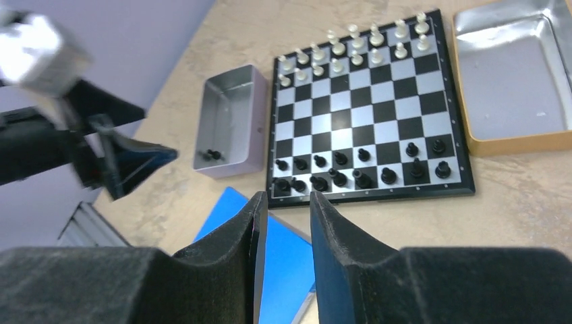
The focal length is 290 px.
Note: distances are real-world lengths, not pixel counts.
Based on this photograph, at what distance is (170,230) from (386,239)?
1.254 feet

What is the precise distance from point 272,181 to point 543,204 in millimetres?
338

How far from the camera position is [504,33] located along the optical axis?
39.0cm

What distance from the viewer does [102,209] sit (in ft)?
2.128

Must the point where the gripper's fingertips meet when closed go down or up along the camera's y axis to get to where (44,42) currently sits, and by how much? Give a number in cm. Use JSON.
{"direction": "up", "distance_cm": 9.6}

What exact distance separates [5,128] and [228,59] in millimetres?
454

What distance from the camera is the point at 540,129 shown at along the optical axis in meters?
0.338

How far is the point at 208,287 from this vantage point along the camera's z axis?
1.94 inches

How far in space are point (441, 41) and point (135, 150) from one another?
41.8 centimetres

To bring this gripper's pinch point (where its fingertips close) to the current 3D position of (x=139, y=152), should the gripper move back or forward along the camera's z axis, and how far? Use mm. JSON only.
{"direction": "forward", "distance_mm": 142}

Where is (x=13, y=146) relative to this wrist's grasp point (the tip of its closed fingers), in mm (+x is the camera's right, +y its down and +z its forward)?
(-219, -32, 80)

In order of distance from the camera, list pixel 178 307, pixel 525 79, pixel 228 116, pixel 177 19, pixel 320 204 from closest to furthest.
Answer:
pixel 178 307
pixel 320 204
pixel 525 79
pixel 228 116
pixel 177 19

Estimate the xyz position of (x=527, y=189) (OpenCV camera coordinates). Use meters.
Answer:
(0.267, 0.025, 0.327)

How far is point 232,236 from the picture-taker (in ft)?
0.284

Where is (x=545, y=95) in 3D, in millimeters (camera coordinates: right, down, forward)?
(304, -85, 347)

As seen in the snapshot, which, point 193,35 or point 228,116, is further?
point 193,35

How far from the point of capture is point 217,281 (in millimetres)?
49

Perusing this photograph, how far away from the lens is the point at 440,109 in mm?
382

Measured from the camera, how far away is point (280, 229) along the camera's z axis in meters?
0.430

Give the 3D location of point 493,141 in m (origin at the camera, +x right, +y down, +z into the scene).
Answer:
(0.219, -0.028, 0.315)

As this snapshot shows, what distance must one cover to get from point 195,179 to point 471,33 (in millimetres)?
502

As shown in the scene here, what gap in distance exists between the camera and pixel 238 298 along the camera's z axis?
0.066 meters

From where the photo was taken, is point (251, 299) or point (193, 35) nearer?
point (251, 299)

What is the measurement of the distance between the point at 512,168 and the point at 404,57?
0.207 metres

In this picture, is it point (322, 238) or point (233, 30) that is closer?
point (322, 238)

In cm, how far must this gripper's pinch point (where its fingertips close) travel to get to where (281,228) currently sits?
29.0

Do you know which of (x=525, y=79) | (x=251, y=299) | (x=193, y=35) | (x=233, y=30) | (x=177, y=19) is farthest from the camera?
(x=193, y=35)
